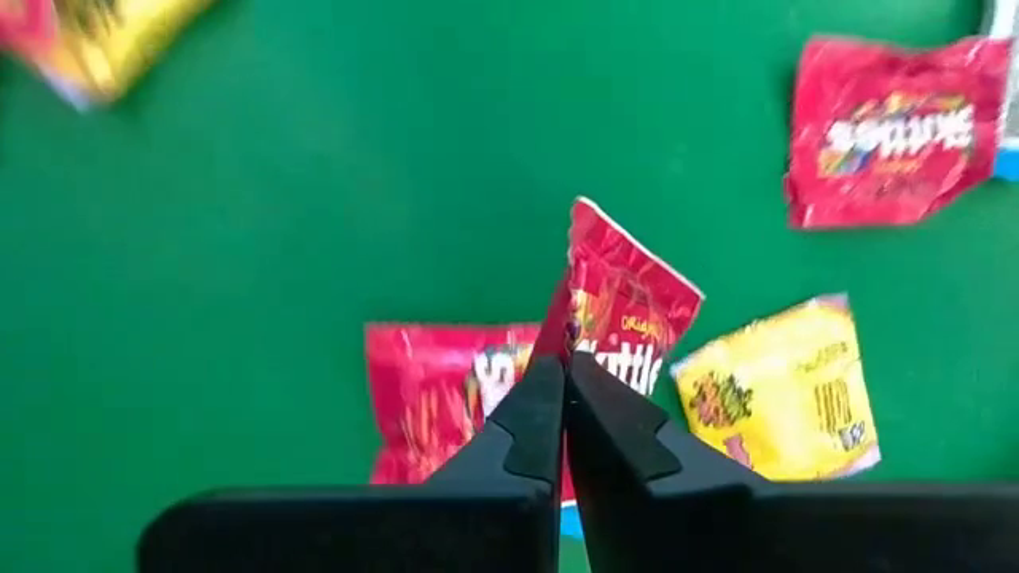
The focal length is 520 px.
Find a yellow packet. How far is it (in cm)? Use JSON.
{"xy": [773, 390], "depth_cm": 21.0}
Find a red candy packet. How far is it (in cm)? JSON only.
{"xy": [897, 113], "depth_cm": 20.3}
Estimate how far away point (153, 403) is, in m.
0.190
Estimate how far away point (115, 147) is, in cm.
18.3
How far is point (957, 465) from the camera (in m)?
0.229
